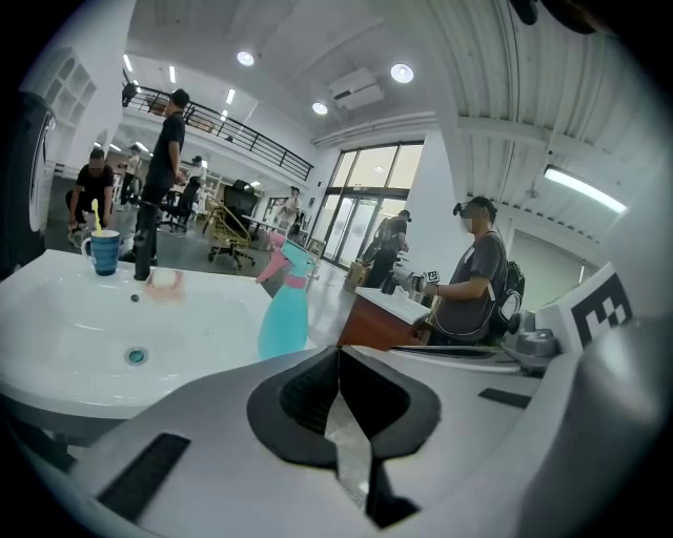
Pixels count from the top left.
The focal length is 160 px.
farthest of the spot at pixel (276,147) and the spray bottle at (284,315): the spot at pixel (276,147)
Euclidean distance the spot at pixel (343,171) to the spray bottle at (284,315): 6.0 m
depth of the spot at pixel (345,133): 4.4 m
viewer distance to the spot at pixel (262,192): 5.0 m
the spot at pixel (343,171) camera depth: 5.1 m
